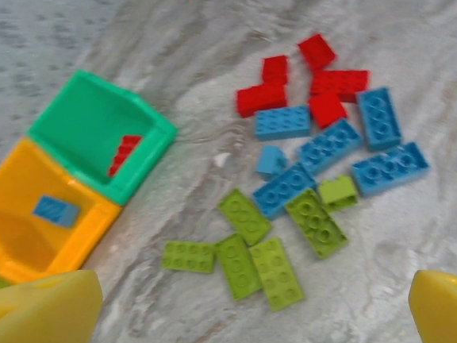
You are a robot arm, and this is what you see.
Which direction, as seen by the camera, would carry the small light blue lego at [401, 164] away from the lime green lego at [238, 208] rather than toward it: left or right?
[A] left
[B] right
B
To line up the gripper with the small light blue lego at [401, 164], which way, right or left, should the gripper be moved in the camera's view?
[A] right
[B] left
A
